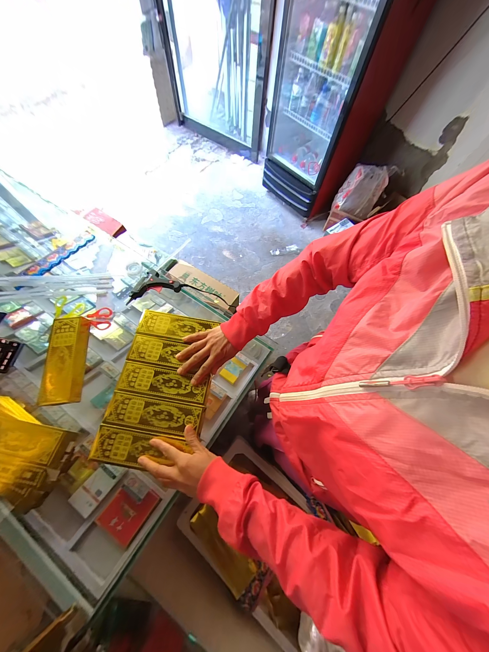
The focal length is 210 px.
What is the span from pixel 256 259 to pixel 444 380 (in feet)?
5.21

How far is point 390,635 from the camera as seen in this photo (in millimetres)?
183

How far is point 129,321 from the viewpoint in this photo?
693 millimetres

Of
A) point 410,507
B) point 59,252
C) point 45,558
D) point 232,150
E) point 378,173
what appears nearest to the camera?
point 410,507

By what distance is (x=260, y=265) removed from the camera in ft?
5.29

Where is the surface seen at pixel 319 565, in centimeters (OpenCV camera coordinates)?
(8.8, 28.3, 24.4)

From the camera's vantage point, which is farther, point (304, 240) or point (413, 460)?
point (304, 240)

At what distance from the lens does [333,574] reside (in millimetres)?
234

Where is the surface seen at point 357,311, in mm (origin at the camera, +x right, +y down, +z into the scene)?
(123, -15, 225)

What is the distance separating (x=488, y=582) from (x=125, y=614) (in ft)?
2.63

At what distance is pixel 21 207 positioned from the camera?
0.86m

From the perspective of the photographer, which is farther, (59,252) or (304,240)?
(304,240)

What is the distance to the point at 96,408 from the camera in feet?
1.75

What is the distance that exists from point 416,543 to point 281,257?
1.67 m

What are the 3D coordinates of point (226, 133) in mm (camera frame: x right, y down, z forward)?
(-184, -1940, 2086)

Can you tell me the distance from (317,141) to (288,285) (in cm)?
189.1

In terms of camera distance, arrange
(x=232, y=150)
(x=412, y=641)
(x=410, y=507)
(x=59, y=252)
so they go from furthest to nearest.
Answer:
1. (x=232, y=150)
2. (x=59, y=252)
3. (x=412, y=641)
4. (x=410, y=507)

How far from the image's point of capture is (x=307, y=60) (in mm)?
1360

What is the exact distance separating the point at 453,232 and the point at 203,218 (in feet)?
5.99

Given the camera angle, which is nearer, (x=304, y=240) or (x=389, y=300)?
(x=389, y=300)

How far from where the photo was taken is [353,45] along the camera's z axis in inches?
50.18

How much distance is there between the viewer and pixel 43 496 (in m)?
0.38

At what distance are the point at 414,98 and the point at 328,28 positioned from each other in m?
0.78
